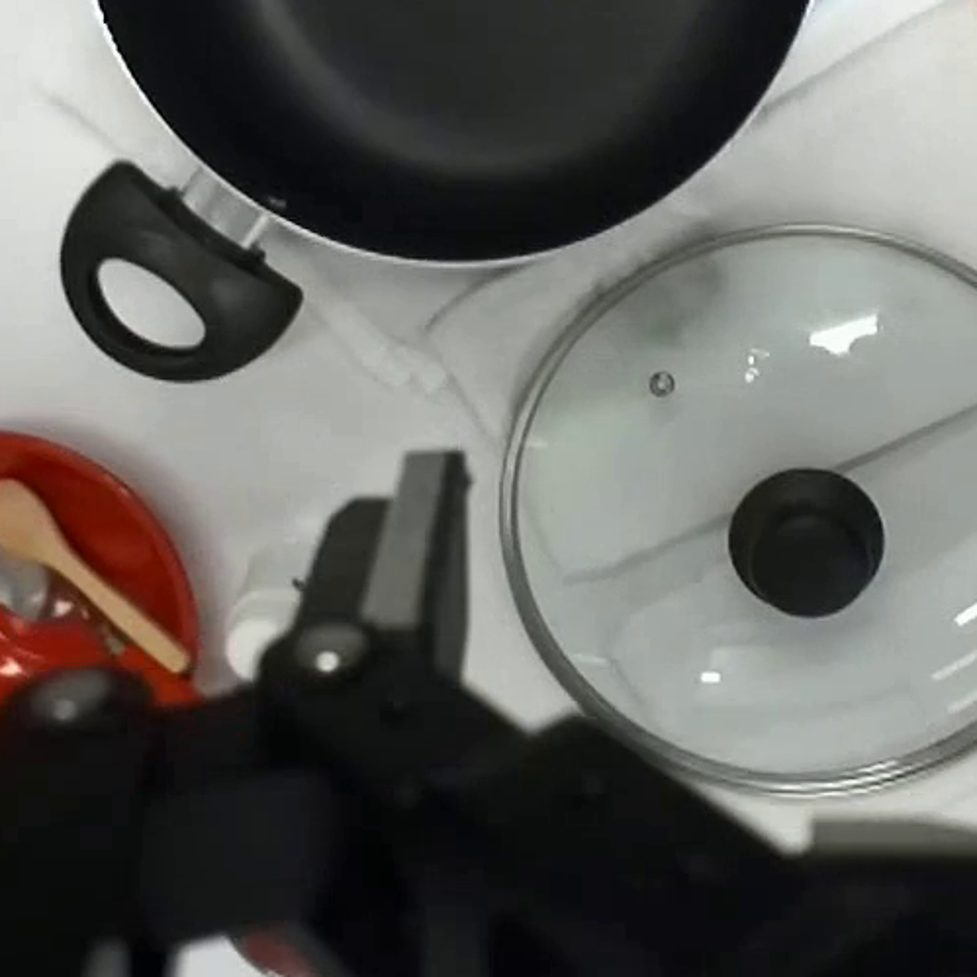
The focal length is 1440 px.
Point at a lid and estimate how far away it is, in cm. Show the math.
Pixel: (811, 465)
Edge pixels: (750, 786), (861, 233)
Span in the image = √((861 - 750)² + (786 - 233)²) = 564 px
Physical span ≈ 24.4 cm
Distance = focal length · physical span / span in the image = 1440 · 24.4 / 564 = 62.3 cm
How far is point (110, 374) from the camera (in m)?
0.62
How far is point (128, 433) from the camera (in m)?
0.63
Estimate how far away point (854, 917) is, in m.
0.08
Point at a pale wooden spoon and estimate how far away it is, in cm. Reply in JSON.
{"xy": [20, 523], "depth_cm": 60.2}
